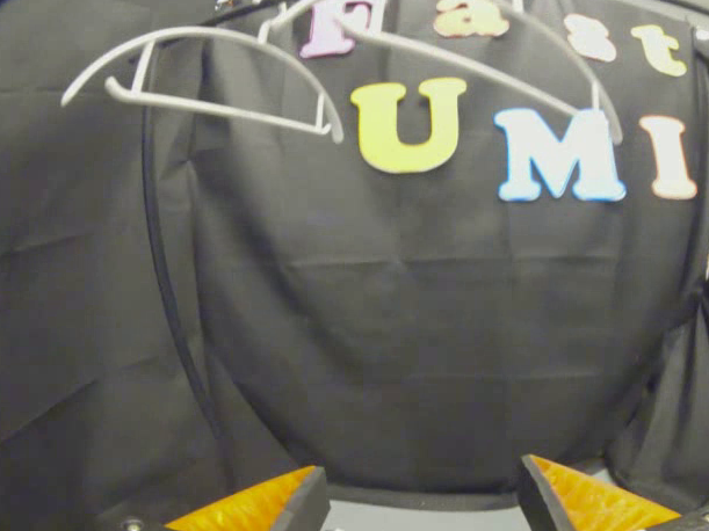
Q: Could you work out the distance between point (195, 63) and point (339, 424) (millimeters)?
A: 1454 millimeters.
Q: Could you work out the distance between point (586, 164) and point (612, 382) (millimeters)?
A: 721 millimeters.
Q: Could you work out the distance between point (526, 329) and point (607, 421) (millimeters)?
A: 491 millimeters.
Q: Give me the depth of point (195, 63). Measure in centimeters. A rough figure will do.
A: 103 centimeters.
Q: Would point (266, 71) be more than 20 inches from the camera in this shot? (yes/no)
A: Yes.
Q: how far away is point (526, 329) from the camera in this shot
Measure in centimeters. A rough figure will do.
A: 89 centimeters.
